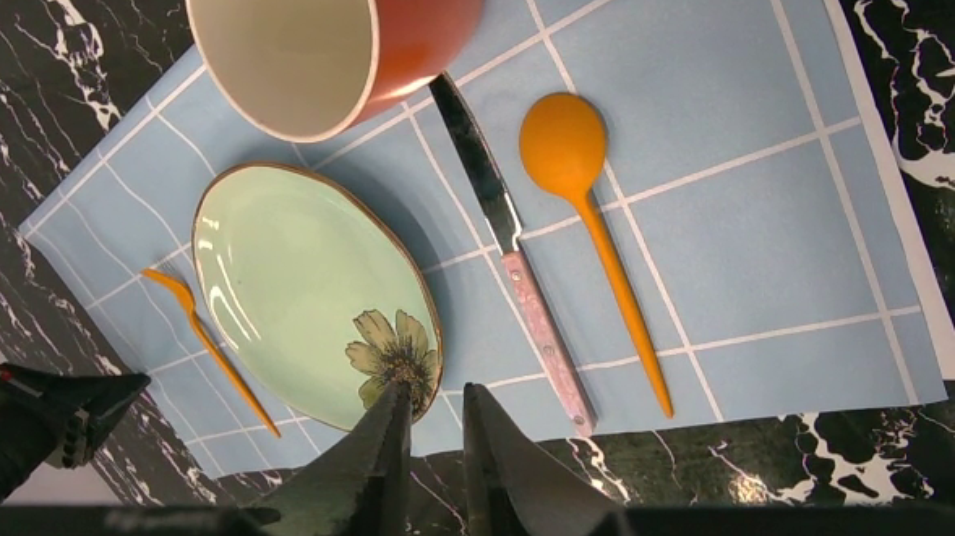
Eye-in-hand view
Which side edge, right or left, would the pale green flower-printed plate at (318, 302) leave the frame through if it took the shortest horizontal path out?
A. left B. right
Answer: A
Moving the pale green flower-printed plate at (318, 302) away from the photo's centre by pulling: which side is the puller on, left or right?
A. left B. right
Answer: A
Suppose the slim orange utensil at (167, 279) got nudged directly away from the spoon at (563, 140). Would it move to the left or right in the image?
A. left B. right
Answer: A
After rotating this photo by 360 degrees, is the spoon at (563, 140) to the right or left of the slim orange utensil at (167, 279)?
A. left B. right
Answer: B
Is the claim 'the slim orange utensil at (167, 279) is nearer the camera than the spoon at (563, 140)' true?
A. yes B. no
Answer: B
